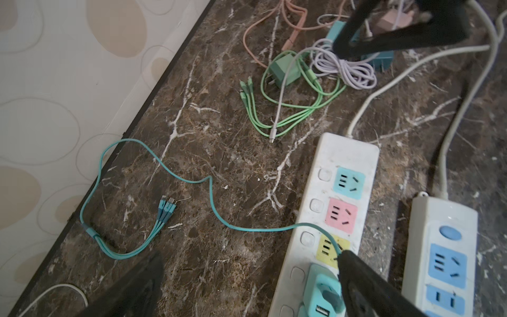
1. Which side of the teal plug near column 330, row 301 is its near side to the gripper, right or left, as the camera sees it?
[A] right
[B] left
B
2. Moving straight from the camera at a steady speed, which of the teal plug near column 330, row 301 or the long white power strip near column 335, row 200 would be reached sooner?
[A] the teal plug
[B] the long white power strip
A
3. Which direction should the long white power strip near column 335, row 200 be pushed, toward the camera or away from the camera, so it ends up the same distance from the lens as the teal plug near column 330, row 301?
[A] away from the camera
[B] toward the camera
B
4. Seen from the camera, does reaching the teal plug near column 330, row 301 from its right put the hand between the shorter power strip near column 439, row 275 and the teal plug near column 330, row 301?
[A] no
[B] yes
B
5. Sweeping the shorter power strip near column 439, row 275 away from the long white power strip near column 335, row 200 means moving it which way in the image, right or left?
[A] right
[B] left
A
